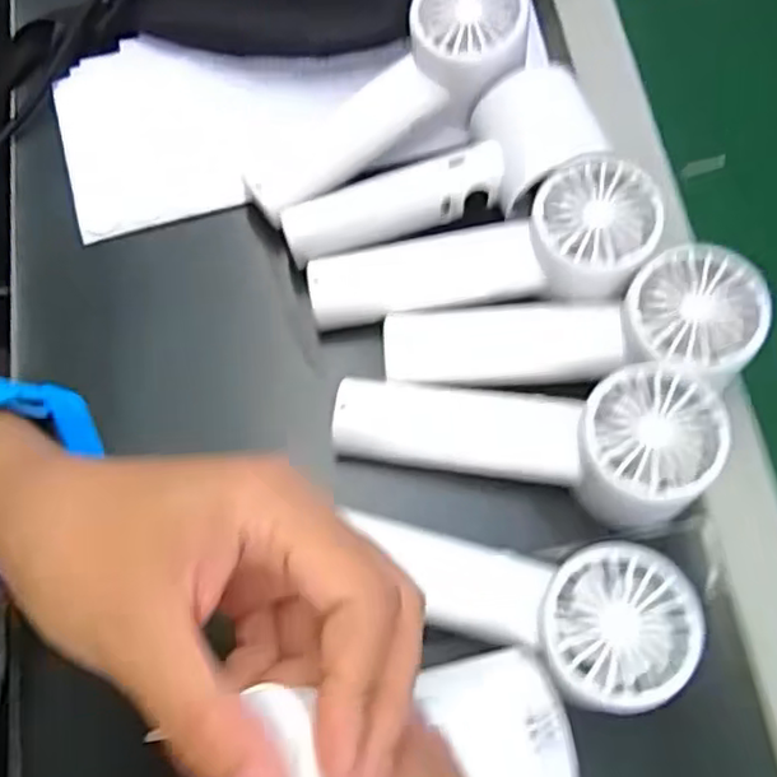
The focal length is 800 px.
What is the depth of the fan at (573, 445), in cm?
34.2
